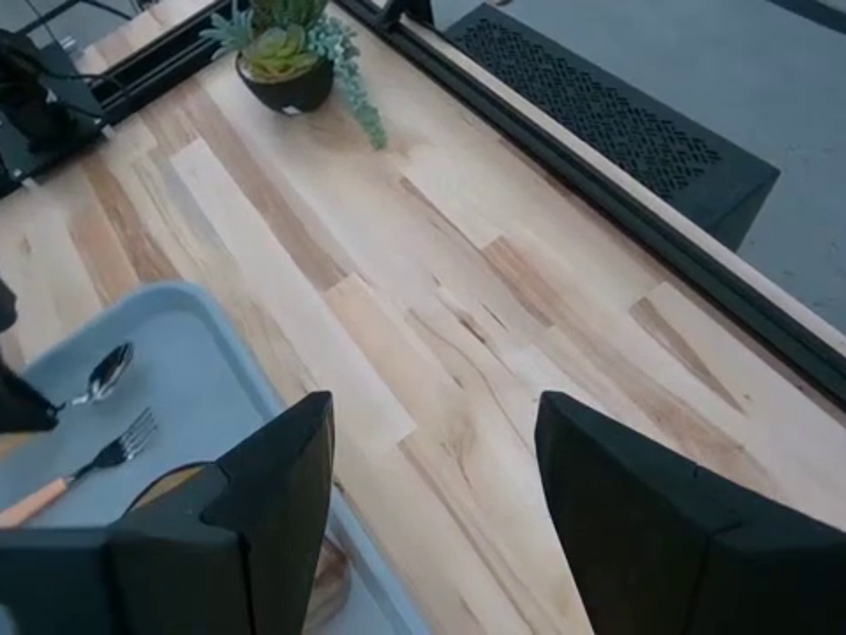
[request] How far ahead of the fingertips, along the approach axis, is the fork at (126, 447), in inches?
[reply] 12.3
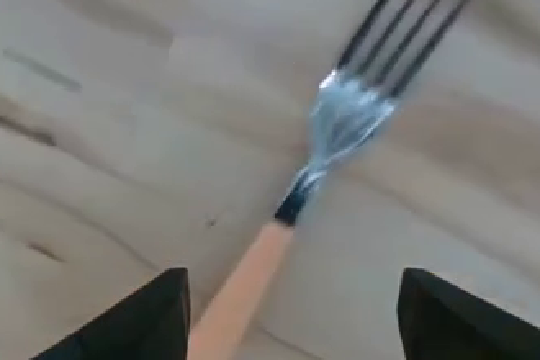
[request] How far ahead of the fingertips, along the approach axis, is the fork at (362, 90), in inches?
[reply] 3.3
